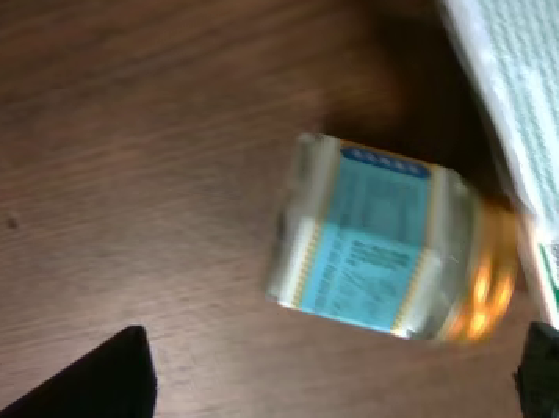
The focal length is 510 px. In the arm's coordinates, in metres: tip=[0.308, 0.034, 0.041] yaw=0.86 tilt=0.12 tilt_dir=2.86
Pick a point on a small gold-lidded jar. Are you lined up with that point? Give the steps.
Small gold-lidded jar: at (396, 248)
Going straight down, the gripper lands at: (341, 306)
Error right in the picture ≈ 0.012 m
Error up in the picture ≈ 0.014 m
Picture right, in the arm's axes = (cos(yaw), sin(yaw)) = (cos(0.86), sin(0.86)) = (0.652, 0.758)
Picture up, in the arm's axes = (-sin(yaw), cos(yaw)) = (-0.758, 0.652)
Move = error right * picture right + error up * picture up = 0.012 * (0.652, 0.758) + 0.014 * (-0.758, 0.652) = (-0.003, 0.018) m
Goal = tip + move = (0.308, 0.034) + (-0.003, 0.018) = (0.305, 0.052) m
Distance to move = sqrt((-0.003)^2 + 0.018^2) = 0.018 m
Lined up (within 0.02 m)? 0.018 < 0.02, so yes
